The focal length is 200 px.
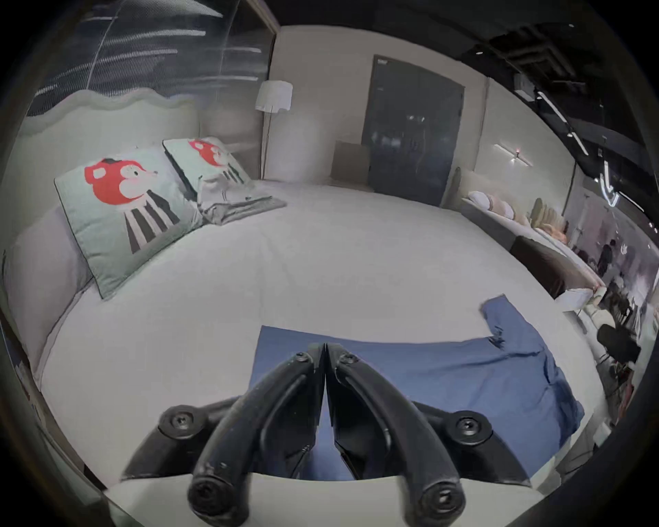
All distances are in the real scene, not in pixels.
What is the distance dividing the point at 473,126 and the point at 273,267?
11.519 ft

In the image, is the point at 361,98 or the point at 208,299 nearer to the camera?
the point at 208,299

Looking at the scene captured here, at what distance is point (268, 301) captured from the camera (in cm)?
33.2

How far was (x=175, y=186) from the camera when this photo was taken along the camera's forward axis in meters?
0.465

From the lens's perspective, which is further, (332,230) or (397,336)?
(332,230)

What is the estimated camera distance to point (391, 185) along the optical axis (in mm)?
2661

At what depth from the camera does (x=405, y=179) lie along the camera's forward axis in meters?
2.594

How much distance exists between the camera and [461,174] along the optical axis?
7.474 feet

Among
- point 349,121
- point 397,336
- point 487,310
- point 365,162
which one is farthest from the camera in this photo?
point 349,121

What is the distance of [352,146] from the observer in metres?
1.757

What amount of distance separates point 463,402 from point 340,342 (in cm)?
21.9

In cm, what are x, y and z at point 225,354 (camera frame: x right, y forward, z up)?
(-14.9, 23.4, -13.0)

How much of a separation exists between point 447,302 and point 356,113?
268.7cm

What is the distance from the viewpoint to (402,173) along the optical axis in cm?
254.5

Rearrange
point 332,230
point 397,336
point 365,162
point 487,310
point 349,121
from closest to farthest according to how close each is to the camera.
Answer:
point 397,336
point 487,310
point 332,230
point 365,162
point 349,121

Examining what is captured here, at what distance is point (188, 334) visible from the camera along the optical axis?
9.62 inches

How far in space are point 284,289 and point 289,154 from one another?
2564 mm

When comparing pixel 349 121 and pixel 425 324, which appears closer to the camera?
pixel 425 324

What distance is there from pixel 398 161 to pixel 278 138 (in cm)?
170.8

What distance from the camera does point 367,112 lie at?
208.7 cm

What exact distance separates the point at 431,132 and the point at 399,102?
63.5 cm

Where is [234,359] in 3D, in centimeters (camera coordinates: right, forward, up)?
(-13.2, 23.1, -13.4)

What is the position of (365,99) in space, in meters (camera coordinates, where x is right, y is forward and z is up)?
(0.469, 1.970, 2.176)
